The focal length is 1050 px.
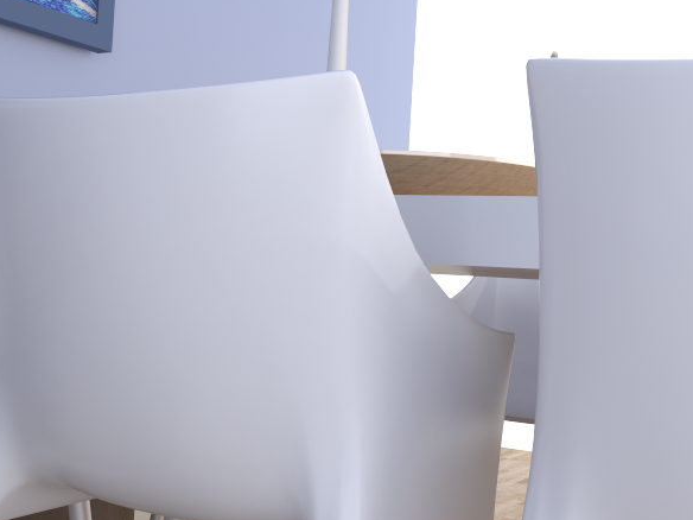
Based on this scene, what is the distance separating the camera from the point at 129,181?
0.85 meters

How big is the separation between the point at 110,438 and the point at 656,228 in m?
0.50

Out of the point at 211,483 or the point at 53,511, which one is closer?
the point at 211,483

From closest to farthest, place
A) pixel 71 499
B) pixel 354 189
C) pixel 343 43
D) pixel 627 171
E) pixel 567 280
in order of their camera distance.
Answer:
1. pixel 627 171
2. pixel 567 280
3. pixel 354 189
4. pixel 71 499
5. pixel 343 43

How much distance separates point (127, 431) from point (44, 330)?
4.8 inches

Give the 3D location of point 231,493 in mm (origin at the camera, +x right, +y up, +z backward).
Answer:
(-96, -196, -881)

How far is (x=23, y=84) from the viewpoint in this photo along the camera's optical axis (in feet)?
8.50

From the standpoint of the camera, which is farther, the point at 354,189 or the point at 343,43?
the point at 343,43

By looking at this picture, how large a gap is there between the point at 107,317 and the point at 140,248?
72mm

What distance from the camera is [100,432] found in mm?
919

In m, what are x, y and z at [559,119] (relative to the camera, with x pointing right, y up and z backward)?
(0.14, 0.09, -0.71)

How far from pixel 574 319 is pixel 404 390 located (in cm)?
21

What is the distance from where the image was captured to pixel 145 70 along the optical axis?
299 centimetres

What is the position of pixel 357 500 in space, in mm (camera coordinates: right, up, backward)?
(9, -190, -836)

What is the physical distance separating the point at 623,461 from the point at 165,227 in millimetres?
390

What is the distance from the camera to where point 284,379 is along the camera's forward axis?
84 centimetres

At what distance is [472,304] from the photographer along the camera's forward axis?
2196 millimetres

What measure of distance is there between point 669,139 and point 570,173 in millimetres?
80

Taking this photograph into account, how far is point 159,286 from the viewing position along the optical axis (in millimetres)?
852

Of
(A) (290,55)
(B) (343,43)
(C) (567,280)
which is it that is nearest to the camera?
(C) (567,280)

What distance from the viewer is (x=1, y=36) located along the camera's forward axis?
253cm

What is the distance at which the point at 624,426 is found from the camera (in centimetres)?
70

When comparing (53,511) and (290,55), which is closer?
(53,511)
